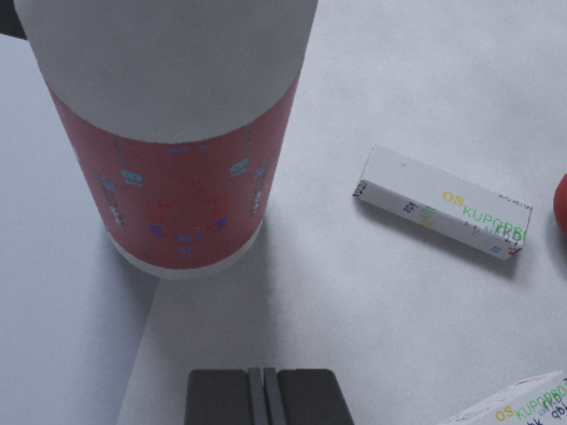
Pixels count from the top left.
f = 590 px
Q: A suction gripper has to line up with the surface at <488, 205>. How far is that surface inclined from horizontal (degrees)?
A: 0 degrees
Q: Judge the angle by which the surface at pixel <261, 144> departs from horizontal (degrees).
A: 90 degrees
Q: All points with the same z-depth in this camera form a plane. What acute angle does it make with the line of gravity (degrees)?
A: 67 degrees
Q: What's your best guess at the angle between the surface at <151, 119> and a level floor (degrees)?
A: 90 degrees
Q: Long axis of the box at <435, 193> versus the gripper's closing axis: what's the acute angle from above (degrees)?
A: 25 degrees
